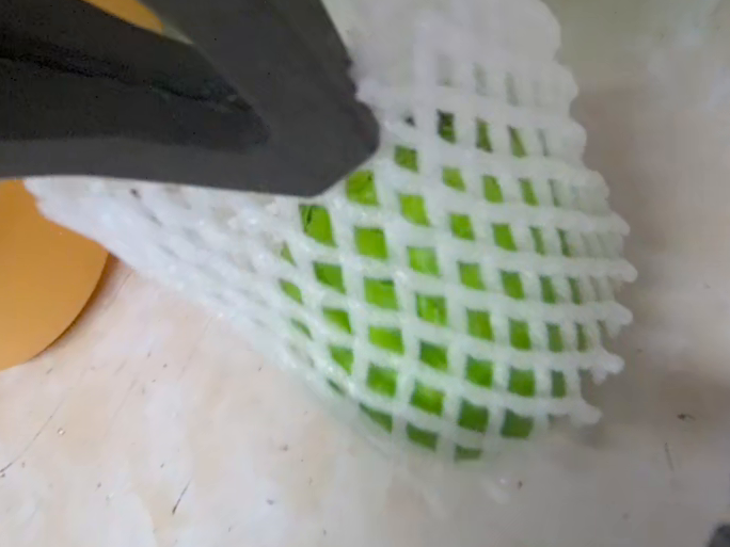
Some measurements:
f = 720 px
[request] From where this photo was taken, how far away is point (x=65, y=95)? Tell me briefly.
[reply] It's about 8.3 cm away.
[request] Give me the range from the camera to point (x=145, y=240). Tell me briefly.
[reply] 12.3 cm from the camera.
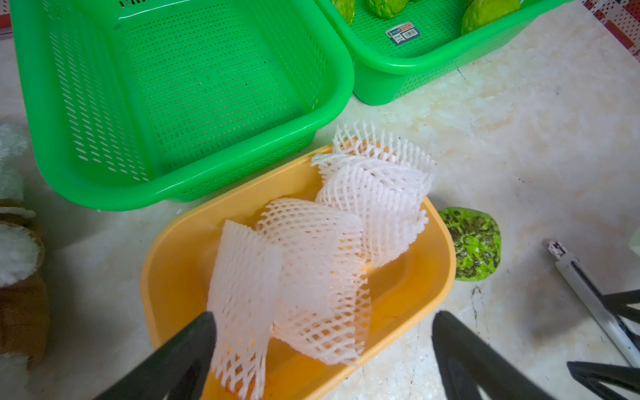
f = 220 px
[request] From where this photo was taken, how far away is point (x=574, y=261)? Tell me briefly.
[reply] It's about 26.1 cm away.
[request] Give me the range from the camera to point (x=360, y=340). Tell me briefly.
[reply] 16.9 cm from the camera.
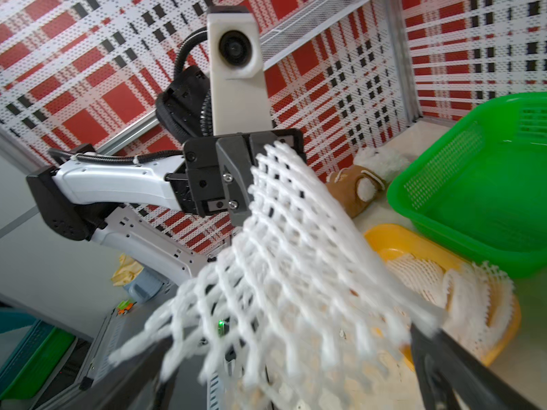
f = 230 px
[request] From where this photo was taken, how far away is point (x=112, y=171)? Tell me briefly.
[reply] It's about 33.3 cm away.
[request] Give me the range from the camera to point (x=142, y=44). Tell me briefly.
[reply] 56.8 cm from the camera.
